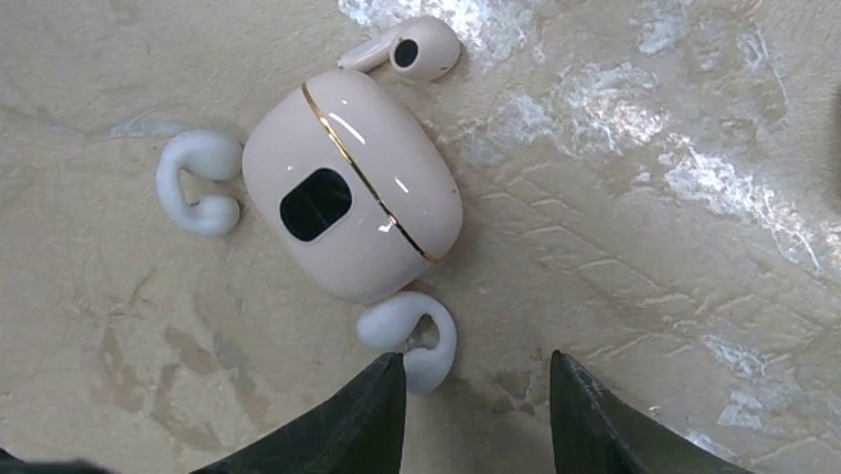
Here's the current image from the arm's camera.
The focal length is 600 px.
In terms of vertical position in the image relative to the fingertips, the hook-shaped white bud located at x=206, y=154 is further up.
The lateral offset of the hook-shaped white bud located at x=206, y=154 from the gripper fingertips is 68 mm left.
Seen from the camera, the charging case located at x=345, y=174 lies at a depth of 137 mm.
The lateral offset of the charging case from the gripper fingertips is 30 mm left.
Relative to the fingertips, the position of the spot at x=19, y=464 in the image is lower.
